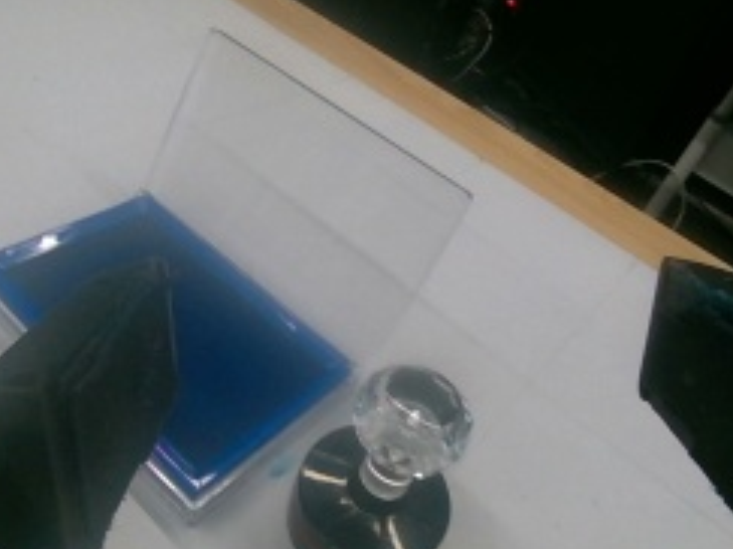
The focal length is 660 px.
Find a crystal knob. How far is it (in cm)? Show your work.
Location: (414, 420)
Edges: (373, 379), (433, 473)
Span in pixels = sqrt((433 - 373)^2 + (473 - 379)^2) = 112 px
True span ≈ 3.1 cm
Depth = focal length * true span / span in pixels = 660 * 3.1 / 112 = 18.3 cm
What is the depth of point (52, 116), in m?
0.359
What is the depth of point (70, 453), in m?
0.068
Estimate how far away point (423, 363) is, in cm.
29.5
